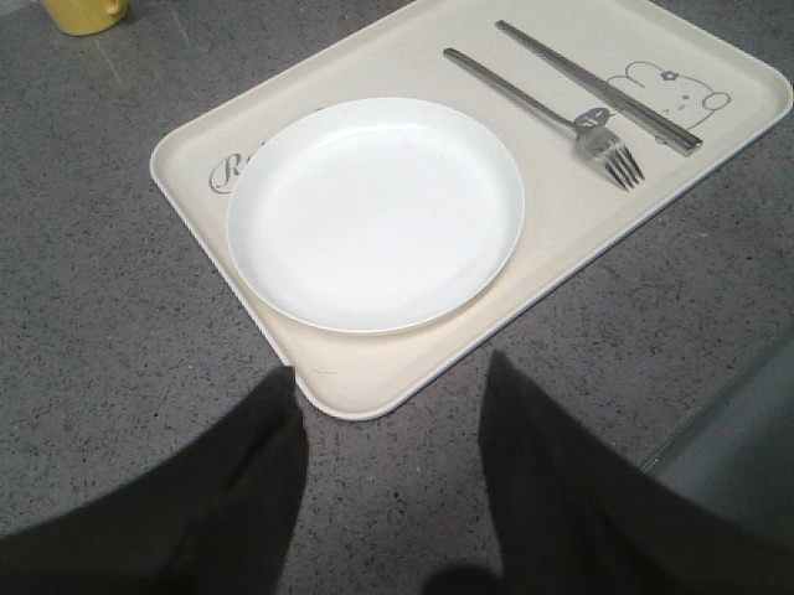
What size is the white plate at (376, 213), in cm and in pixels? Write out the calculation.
True size ≈ 18.2 cm
Edges: (228, 215), (522, 215)
Size in pixels = 522 - 228 = 294 px
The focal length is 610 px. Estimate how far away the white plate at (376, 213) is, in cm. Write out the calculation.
Distance from the camera = focal length · true size / size in pixels = 610 · 18.2 / 294 = 37.8 cm
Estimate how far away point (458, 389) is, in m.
0.322
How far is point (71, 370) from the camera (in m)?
0.353
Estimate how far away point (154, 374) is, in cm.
34.5
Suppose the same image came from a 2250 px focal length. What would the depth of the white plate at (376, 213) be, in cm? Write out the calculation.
Distance from the camera = focal length · true size / size in pixels = 2250 · 18.2 / 294 = 139.3 cm
